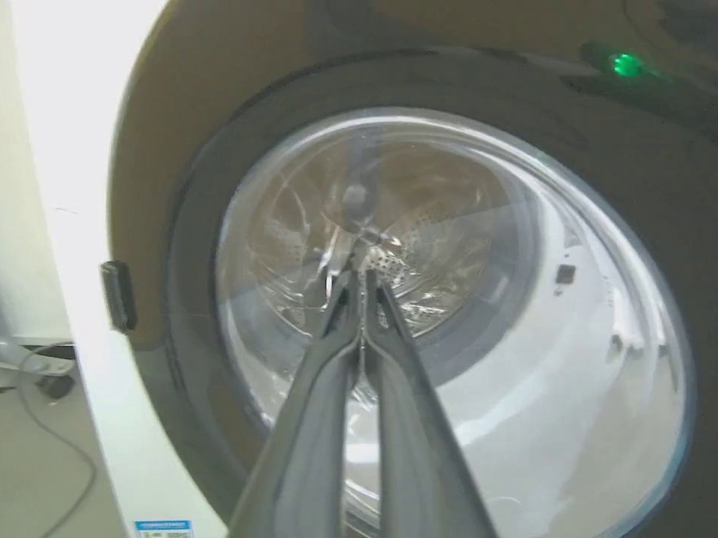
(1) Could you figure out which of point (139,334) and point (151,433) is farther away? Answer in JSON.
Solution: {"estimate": "point (151,433)"}
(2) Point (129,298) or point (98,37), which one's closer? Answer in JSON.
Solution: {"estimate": "point (98,37)"}
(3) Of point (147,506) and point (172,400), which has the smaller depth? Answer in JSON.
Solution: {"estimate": "point (172,400)"}
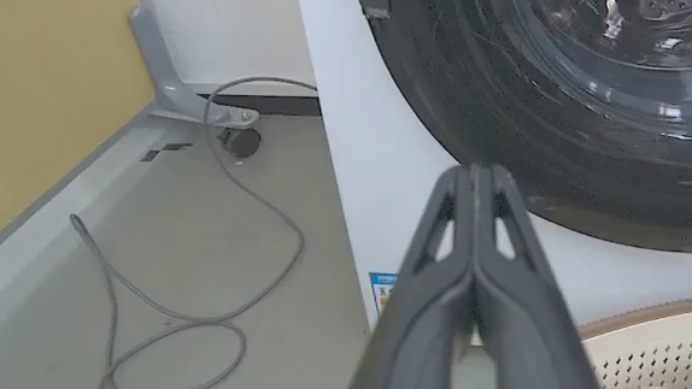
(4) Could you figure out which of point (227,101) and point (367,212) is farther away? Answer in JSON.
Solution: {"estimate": "point (227,101)"}
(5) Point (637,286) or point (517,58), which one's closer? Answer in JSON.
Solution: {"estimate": "point (517,58)"}
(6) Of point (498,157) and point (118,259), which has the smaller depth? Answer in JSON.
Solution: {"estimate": "point (498,157)"}
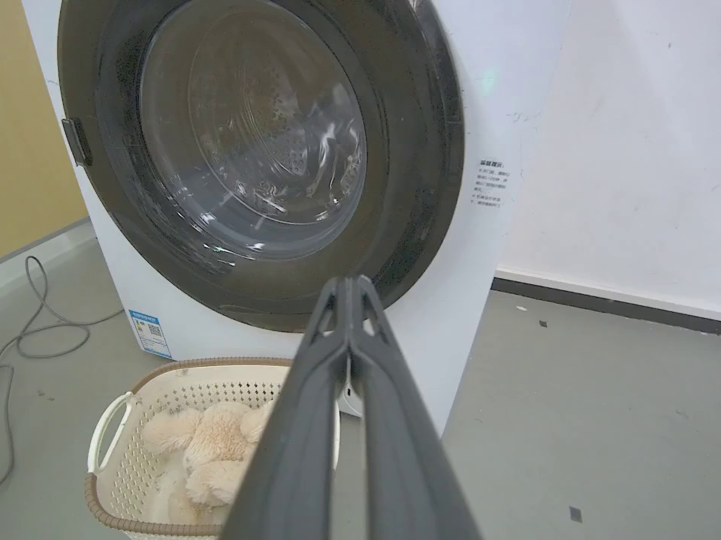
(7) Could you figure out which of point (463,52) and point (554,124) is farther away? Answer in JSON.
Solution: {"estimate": "point (554,124)"}
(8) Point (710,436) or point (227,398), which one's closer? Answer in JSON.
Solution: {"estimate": "point (227,398)"}
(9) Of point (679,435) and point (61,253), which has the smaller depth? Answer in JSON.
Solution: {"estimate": "point (679,435)"}
